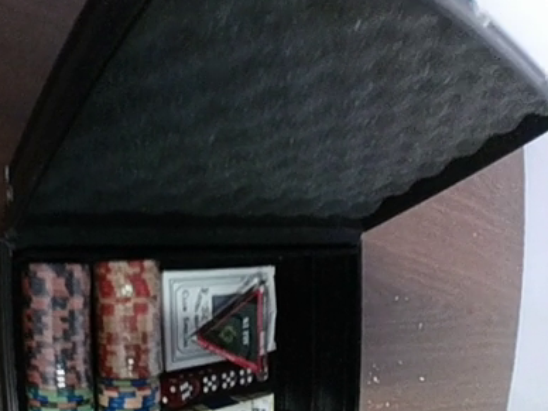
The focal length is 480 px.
Out of pixel (335, 202) and pixel (527, 326), closest to the camera is pixel (335, 202).
The scene depth at pixel (459, 96) is 24.2 cm.
The estimated depth of pixel (24, 394) from the camera is 22.2 cm.
Between pixel (373, 86) and pixel (510, 122), the lens is nearest to pixel (373, 86).
